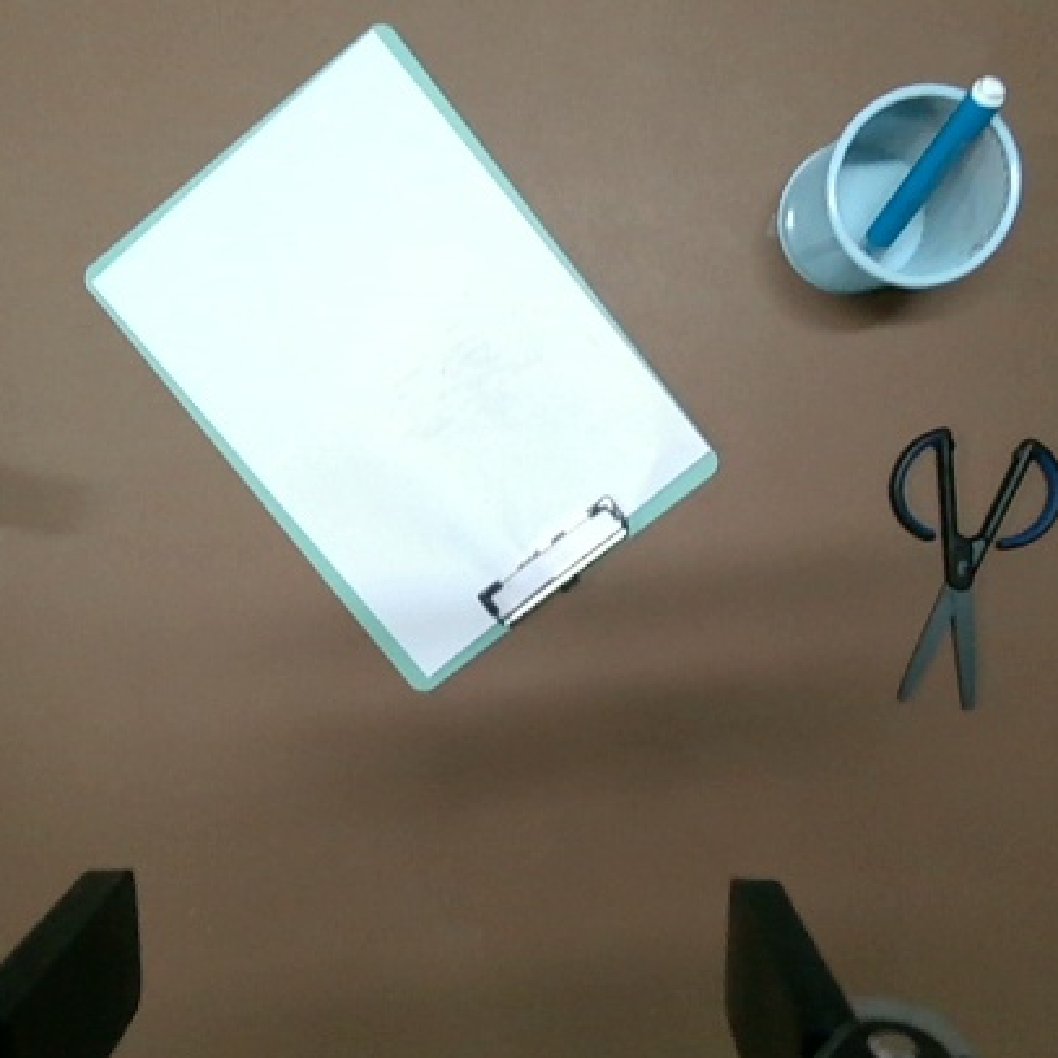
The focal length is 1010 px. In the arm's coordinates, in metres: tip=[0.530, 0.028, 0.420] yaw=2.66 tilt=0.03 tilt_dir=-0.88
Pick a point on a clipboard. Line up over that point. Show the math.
Clipboard: pixel (365, 318)
Where the gripper would land: (503, 565)
Gap right in the image ≈ -0.076 m
Gap up in the image ≈ 0.142 m
Image right, in the arm's axes = (cos(yaw), sin(yaw)) = (cos(2.66), sin(2.66)) = (-0.886, 0.463)
Image up, in the arm's axes = (-sin(yaw), cos(yaw)) = (-0.463, -0.886)
Move = gap right × image right + gap up × image up = -0.076 × (-0.886, 0.463) + 0.142 × (-0.463, -0.886) = (0.002, -0.161) m
New position = tip + move = (0.530, 0.028) + (0.002, -0.161) = (0.532, -0.133) m
Length of the move = √(0.002² + (-0.161)²) = 0.161 m
Already lined up (within 0.02 m)? 0.161 ≥ 0.02, so no
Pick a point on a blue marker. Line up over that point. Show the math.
Blue marker: pixel (973, 115)
Where the gripper would land: (503, 565)
Gap right in the image ≈ 0.213 m
Gap up in the image ≈ 0.213 m
Image right, in the arm's axes = (cos(yaw), sin(yaw)) = (cos(2.66), sin(2.66)) = (-0.886, 0.463)
Image up, in the arm's axes = (-sin(yaw), cos(yaw)) = (-0.463, -0.886)
Move = gap right × image right + gap up × image up = 0.213 × (-0.886, 0.463) + 0.213 × (-0.463, -0.886) = (-0.287, -0.090) m
New position = tip + move = (0.530, 0.028) + (-0.287, -0.090) = (0.243, -0.062) m
Length of the move = √((-0.287)² + (-0.090)²) = 0.301 m
Already lined up (within 0.02 m)? 0.301 ≥ 0.02, so no
